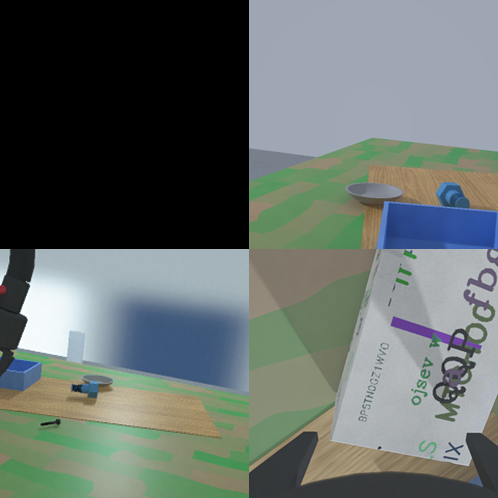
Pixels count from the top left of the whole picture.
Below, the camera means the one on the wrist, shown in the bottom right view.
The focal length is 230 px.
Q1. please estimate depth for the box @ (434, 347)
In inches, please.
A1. approx. 3.8 inches

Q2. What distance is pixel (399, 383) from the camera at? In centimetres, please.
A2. approx. 9.8 centimetres

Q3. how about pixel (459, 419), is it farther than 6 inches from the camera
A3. no

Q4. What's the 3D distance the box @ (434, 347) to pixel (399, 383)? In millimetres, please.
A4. approx. 21 millimetres

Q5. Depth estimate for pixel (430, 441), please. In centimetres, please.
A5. approx. 10.6 centimetres

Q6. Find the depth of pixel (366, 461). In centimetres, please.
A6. approx. 17.5 centimetres

